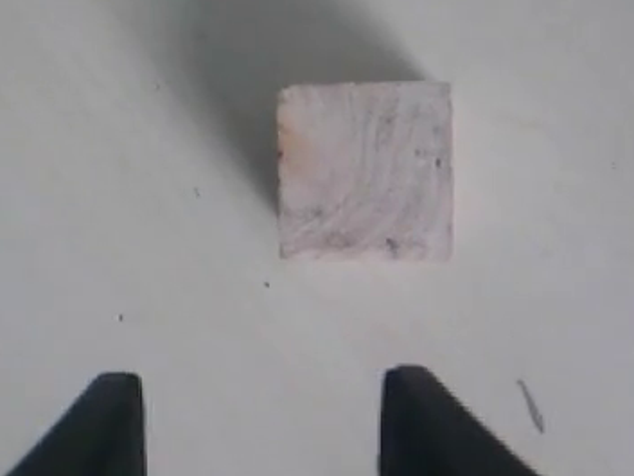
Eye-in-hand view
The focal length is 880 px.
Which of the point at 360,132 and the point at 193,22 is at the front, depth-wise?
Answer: point at 360,132
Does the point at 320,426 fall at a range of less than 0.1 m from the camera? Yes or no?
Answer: no
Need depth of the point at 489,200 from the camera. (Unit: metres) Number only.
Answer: 0.236
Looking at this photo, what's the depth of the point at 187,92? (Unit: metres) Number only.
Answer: 0.243
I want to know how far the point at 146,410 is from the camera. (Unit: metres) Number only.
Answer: 0.250
